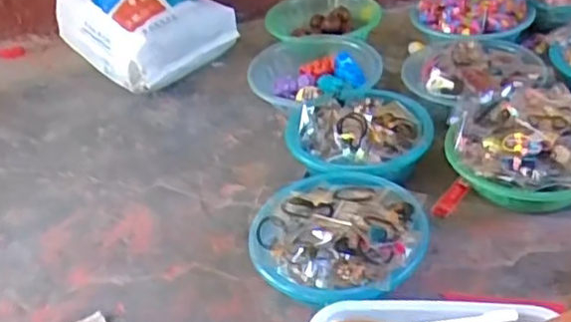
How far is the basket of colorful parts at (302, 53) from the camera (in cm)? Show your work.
Opposite edges: (248, 84), (377, 52)
True size: about 25.1 cm
Size in pixels = sqrt((377 - 248)^2 + (84 - 52)^2) = 133 px
Focal length: about 660 px
Depth = focal length * true size / size in pixels = 660 * 25.1 / 133 = 124.6 cm
